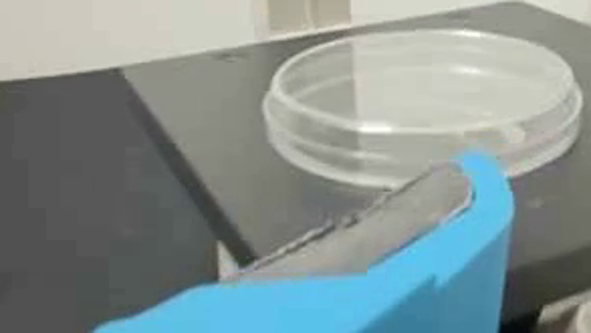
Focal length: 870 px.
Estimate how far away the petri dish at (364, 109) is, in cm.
23.9
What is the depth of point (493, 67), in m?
0.267
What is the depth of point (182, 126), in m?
0.261
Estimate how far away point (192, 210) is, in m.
0.579
